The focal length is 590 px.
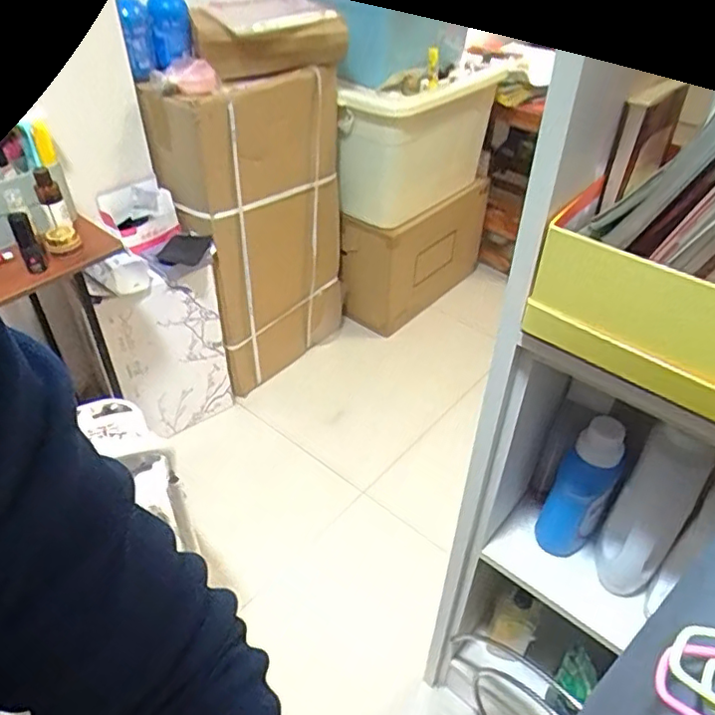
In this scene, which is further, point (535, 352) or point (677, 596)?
point (535, 352)

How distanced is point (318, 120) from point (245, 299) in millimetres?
461

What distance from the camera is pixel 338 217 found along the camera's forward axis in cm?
165.0

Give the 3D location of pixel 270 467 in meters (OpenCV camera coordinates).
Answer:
(-0.242, 0.306, 1.654)

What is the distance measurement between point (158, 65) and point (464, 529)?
1.091 metres

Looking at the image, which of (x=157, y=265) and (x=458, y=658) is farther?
(x=157, y=265)

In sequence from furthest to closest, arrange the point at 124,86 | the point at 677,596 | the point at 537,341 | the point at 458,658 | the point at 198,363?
the point at 198,363, the point at 124,86, the point at 458,658, the point at 537,341, the point at 677,596

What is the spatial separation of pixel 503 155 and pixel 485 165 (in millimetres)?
428

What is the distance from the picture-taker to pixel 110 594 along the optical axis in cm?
25.6

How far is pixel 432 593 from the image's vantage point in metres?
1.454

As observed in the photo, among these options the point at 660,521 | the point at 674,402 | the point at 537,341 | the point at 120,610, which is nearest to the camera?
the point at 120,610

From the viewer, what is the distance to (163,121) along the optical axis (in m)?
1.223

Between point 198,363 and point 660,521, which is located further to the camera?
point 198,363

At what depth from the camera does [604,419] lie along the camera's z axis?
2.457ft

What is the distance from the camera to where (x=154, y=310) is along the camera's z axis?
1.343 m

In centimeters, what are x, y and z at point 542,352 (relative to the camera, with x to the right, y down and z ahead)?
(17.8, -0.5, 57.2)

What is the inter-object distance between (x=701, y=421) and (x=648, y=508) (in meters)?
0.329

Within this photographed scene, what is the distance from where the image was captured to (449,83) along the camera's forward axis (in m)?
1.586

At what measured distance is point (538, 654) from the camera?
3.297 feet

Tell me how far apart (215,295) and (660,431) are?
101.3cm

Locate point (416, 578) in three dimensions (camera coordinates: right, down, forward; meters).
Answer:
(0.147, 0.547, 1.473)

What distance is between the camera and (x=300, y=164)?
1.443 m

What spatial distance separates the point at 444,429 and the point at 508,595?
80.8 centimetres
